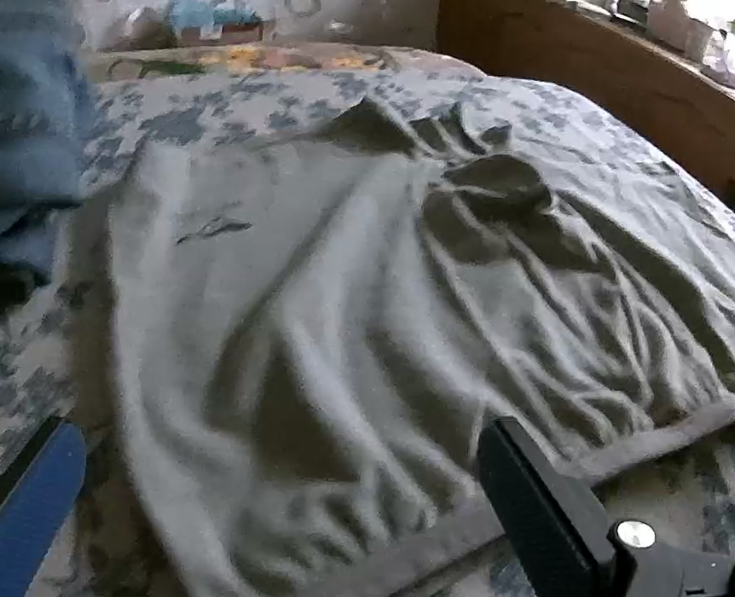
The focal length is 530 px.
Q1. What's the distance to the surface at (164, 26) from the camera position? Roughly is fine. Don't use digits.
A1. One thousand seven hundred eleven millimetres.

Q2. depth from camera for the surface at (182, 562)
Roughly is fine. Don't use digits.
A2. One hundred thirty millimetres.

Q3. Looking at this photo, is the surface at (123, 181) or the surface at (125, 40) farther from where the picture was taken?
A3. The surface at (125, 40).

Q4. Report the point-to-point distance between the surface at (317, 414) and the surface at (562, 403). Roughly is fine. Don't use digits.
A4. Ninety-seven millimetres.

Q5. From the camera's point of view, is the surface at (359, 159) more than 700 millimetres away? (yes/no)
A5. No.

